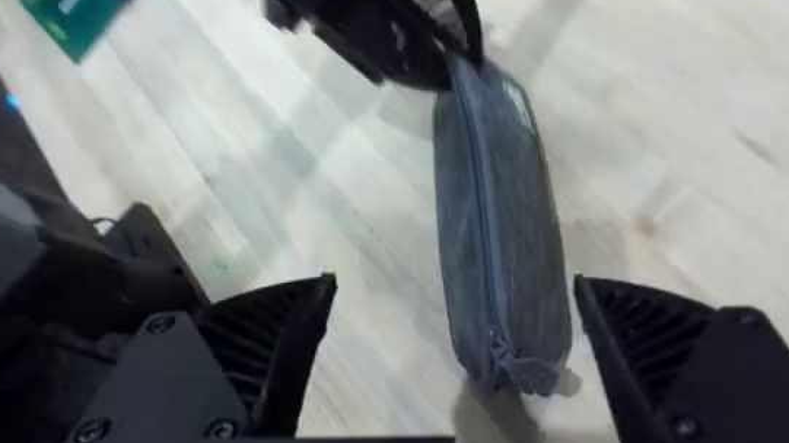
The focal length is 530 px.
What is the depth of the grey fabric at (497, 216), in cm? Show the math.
True size ≈ 19.9 cm
Edge pixels: (482, 70), (516, 389)
Apparent size = √((516 − 482)² + (389 − 70)²) = 321 px
Depth = focal length × true size / apparent size = 530 × 19.9 / 321 = 32.9 cm
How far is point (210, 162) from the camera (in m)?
0.50
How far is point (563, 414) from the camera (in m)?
0.35
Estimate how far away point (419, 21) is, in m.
0.31
